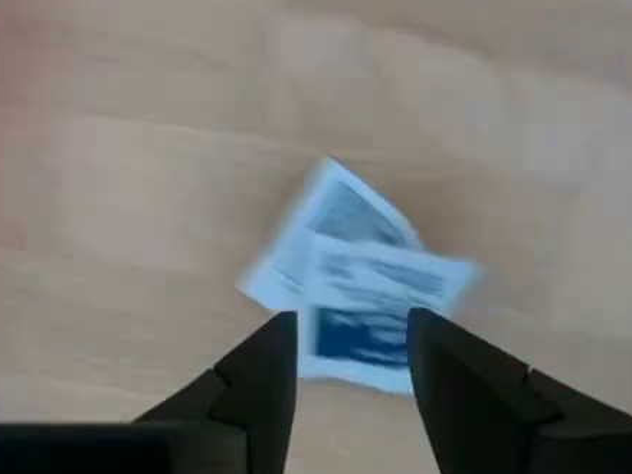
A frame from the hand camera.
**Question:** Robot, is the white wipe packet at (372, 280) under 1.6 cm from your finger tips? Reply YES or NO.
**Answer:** NO

